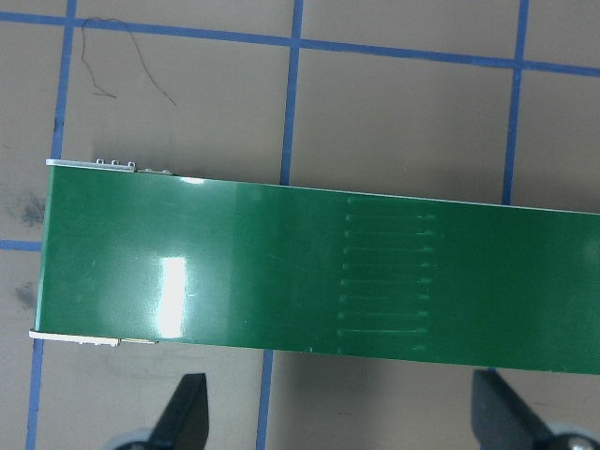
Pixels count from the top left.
Looking through the camera, the spot at (159, 327) is about 39.7 centimetres away.
The distance of the spot at (51, 194) from the spot at (562, 378) is about 55.4 centimetres.
From the lens, the spot at (544, 97) is about 47.7 centimetres away.
